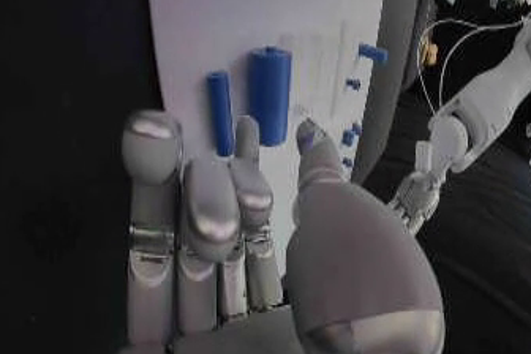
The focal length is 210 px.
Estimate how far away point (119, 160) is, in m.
0.108
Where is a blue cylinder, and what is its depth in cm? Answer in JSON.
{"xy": [271, 67], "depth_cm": 13.3}
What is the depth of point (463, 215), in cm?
120.9
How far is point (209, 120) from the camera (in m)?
0.146
